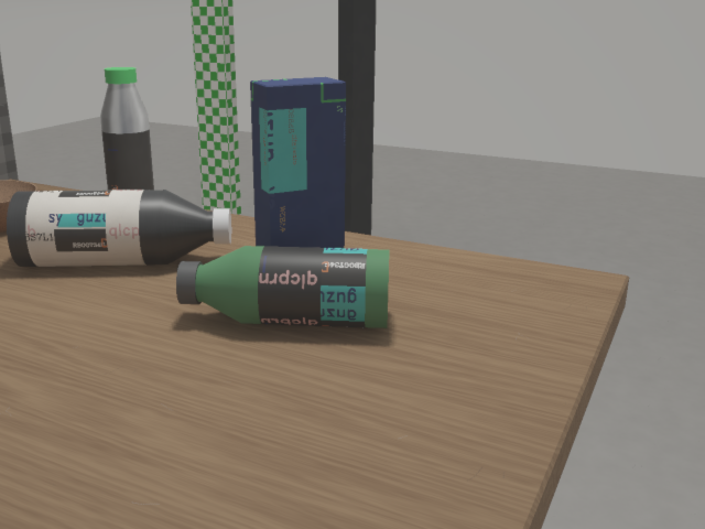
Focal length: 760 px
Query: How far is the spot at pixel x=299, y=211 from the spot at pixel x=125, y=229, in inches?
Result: 6.0 inches
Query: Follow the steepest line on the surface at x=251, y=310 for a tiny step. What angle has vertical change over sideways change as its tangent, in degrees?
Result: 72°
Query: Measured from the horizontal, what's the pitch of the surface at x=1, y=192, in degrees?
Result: 58°
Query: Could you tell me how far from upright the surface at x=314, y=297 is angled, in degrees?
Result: 7°
